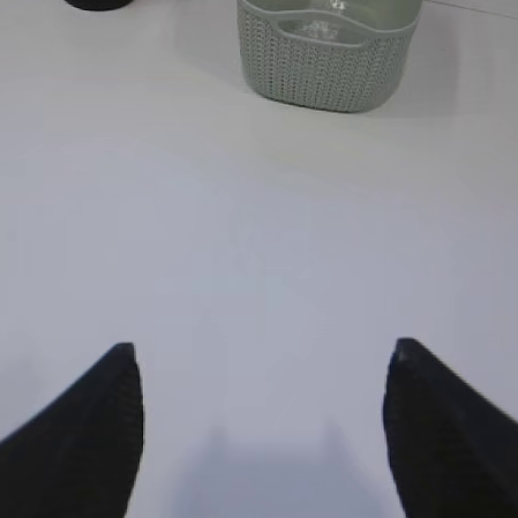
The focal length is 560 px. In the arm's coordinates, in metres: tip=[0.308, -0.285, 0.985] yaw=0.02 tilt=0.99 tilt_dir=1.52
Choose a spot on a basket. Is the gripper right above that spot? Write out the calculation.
Basket: at (329, 57)
Where the gripper would land: (216, 498)
Error right in the image ≈ 0.079 m
Error up in the image ≈ 0.316 m
Image right, in the arm's axes = (cos(yaw), sin(yaw)) = (cos(0.02), sin(0.02)) = (1.000, 0.020)
Image up, in the arm's axes = (-sin(yaw), cos(yaw)) = (-0.020, 1.000)
Move = error right * image right + error up * image up = 0.079 * (1.000, 0.020) + 0.316 * (-0.020, 1.000) = (0.073, 0.318) m
New position = tip + move = (0.308, -0.285) + (0.073, 0.318) = (0.381, 0.033) m
Distance to move = sqrt(0.073^2 + 0.318^2) = 0.326 m
Lined up (within 0.02 m)? 0.326 >= 0.02, so no
